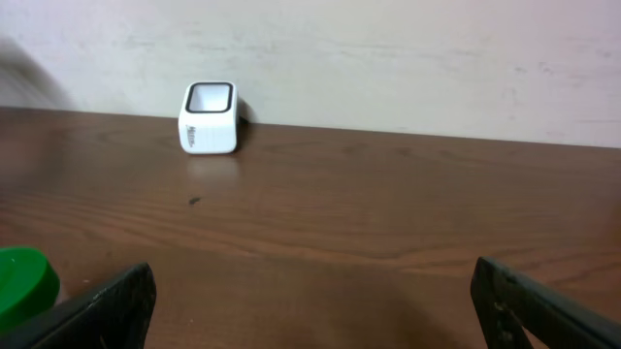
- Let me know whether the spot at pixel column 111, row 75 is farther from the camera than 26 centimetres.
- yes
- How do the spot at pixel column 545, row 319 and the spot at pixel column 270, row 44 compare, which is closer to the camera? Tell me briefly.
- Looks like the spot at pixel column 545, row 319.
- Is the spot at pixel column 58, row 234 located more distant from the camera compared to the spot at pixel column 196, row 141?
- no
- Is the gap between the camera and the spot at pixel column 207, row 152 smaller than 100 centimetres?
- yes
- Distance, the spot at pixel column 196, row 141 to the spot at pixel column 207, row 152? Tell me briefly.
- 2.4 centimetres or so.
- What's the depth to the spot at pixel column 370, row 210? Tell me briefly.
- That's 38.9 centimetres.
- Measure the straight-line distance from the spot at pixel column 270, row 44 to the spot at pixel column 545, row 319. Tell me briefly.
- Roughly 55.1 centimetres.
